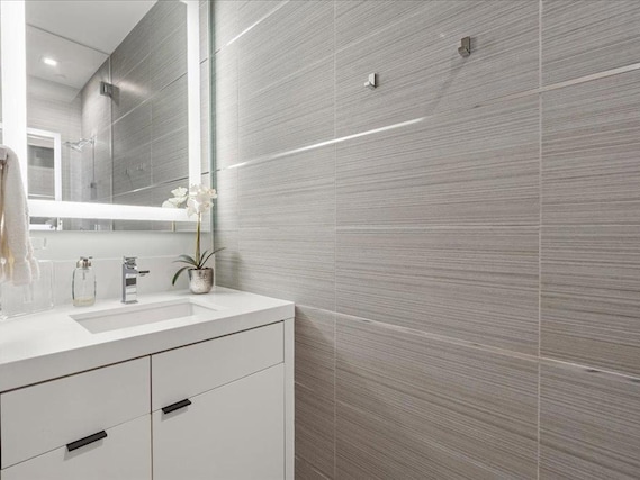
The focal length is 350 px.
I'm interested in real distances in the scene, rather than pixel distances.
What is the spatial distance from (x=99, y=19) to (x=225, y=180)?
74cm

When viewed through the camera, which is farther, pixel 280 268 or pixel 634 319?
pixel 280 268

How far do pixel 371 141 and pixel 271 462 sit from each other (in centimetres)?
109

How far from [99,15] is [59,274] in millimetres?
974

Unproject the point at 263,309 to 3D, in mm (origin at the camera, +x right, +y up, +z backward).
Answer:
(-183, -226, -1152)

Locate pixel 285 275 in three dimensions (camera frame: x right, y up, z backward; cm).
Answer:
(-13, -13, -132)

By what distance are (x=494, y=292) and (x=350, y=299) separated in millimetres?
436

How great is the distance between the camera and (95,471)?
80 cm

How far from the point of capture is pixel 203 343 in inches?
39.0

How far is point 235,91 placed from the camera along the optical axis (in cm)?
153

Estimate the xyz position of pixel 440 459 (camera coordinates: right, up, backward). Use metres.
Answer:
(0.31, -0.56, -0.91)

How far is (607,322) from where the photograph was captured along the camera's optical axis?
0.66 m

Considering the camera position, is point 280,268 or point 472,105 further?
point 280,268

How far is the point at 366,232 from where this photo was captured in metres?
1.06

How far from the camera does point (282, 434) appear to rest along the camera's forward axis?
1.23 metres

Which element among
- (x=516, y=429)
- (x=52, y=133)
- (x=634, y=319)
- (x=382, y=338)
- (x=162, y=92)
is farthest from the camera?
(x=162, y=92)

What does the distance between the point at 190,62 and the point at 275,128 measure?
645 millimetres

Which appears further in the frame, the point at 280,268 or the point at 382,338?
the point at 280,268

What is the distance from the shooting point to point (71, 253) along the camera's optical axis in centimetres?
126

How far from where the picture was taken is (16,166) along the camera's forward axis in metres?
0.80

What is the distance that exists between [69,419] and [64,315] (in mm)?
425

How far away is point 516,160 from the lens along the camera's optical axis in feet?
2.51

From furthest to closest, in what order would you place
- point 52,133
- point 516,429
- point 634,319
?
point 52,133 → point 516,429 → point 634,319
